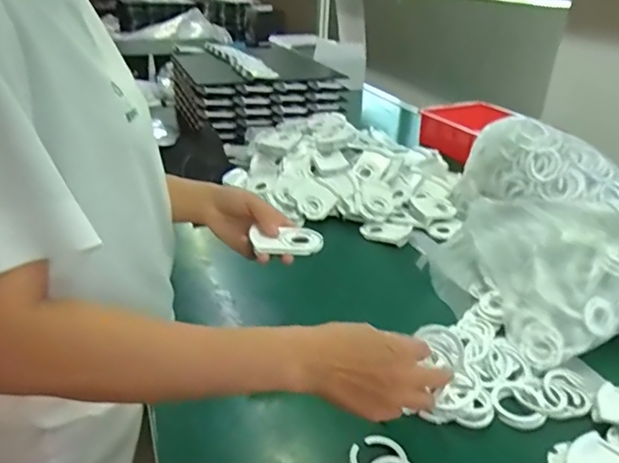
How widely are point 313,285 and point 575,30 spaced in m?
1.166

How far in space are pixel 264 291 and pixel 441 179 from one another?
1.349 feet

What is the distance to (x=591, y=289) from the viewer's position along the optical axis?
0.635 m

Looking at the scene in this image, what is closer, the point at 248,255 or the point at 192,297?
the point at 248,255

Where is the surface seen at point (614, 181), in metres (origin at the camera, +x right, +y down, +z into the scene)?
(0.499, -0.082, 0.887)

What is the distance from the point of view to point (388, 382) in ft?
1.360

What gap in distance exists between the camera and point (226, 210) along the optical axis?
0.644 metres

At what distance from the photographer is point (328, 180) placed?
39.51 inches

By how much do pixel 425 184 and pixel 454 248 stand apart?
0.290 metres

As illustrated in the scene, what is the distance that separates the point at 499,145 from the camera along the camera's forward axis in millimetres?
887

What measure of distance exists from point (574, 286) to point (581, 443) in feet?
0.732

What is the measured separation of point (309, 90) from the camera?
1.325 m

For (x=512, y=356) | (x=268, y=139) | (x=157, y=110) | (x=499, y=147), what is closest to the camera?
(x=512, y=356)

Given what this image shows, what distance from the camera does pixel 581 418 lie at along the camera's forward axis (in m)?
0.547

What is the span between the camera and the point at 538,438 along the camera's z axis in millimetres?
523

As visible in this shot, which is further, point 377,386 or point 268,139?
point 268,139

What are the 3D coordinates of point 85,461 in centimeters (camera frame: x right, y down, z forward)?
(-22.4, 23.1, 51.3)

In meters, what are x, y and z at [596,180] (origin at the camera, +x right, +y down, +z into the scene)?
(0.463, -0.082, 0.873)

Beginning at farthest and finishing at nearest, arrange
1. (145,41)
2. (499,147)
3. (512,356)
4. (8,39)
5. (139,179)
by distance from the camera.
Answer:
(145,41) > (499,147) > (512,356) > (139,179) > (8,39)

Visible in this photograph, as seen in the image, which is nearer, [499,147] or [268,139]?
[499,147]

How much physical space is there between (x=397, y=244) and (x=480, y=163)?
0.652ft

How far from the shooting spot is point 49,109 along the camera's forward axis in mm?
373

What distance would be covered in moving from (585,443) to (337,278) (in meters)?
0.495
